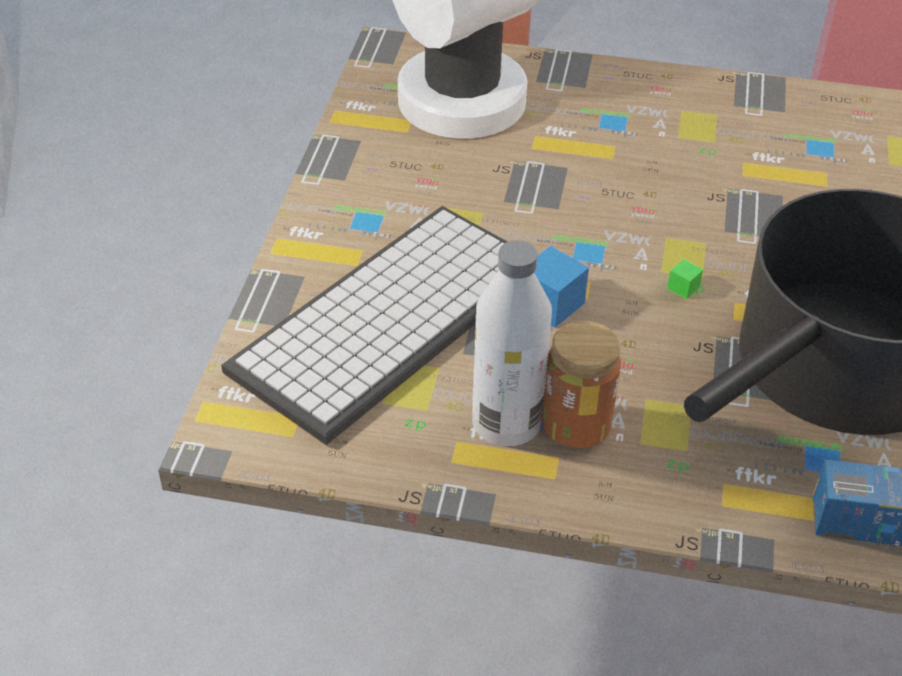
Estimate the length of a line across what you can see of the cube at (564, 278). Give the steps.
Actual size ≈ 6.1 cm
Edges: (555, 248), (574, 310)
Size in the image = √((574 − 555)² + (310 − 248)²) = 65 px
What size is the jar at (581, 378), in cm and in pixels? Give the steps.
Actual size ≈ 10.8 cm
Edges: (572, 446), (589, 322)
Size in the image = √((589 − 572)² + (446 − 322)²) = 125 px
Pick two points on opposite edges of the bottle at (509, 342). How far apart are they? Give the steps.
Actual size ≈ 5.8 cm
Edges: (475, 341), (548, 345)
Size in the image = √((548 − 475)² + (345 − 341)²) = 73 px
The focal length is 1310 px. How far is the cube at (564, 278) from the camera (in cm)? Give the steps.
Distance from the camera = focal length × actual size / size in the image = 1310 × 6.1 / 65 = 122.9 cm
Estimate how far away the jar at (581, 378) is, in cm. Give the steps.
Distance from the camera = focal length × actual size / size in the image = 1310 × 10.8 / 125 = 113.2 cm
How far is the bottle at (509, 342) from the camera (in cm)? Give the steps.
Distance from the camera = focal length × actual size / size in the image = 1310 × 5.8 / 73 = 104.1 cm
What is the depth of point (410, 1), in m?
1.364
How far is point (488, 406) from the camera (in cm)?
109.4
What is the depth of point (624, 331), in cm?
122.2
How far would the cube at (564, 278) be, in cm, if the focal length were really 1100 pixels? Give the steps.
Distance from the camera = focal length × actual size / size in the image = 1100 × 6.1 / 65 = 103.2 cm
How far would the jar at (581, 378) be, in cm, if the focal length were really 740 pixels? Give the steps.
Distance from the camera = focal length × actual size / size in the image = 740 × 10.8 / 125 = 63.9 cm
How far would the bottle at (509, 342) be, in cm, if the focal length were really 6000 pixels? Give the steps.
Distance from the camera = focal length × actual size / size in the image = 6000 × 5.8 / 73 = 476.7 cm
